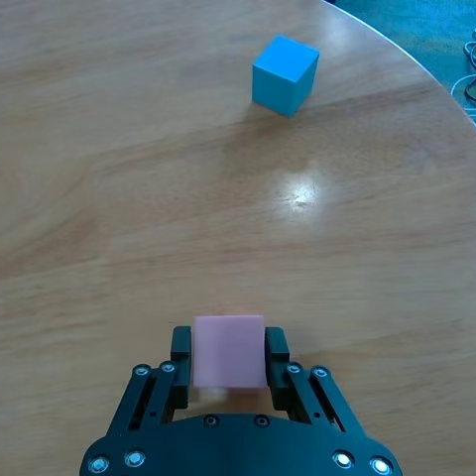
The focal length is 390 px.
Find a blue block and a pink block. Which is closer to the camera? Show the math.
Blue block: pixel (284, 69), depth ≈ 23.2 cm
Pink block: pixel (229, 356), depth ≈ 16.4 cm
Depths: 16.4 < 23.2
Answer: pink block
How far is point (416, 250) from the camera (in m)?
0.208
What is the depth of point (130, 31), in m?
0.305
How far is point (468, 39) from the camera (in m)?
1.297
